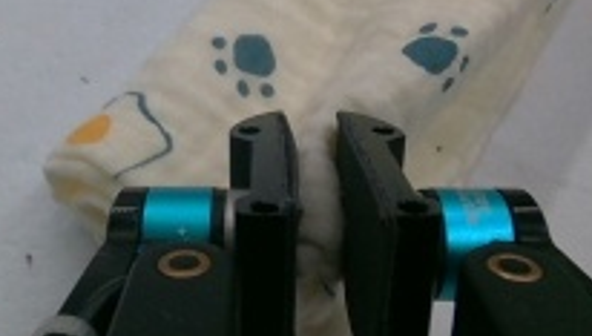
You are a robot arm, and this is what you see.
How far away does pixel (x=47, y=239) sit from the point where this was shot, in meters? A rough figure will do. 0.13
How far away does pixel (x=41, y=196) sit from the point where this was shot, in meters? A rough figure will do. 0.14
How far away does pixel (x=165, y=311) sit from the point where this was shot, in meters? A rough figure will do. 0.06
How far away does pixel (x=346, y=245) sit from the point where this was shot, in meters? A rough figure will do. 0.10
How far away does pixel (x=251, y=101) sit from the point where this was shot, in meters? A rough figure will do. 0.13
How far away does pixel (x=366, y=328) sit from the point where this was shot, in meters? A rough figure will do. 0.09
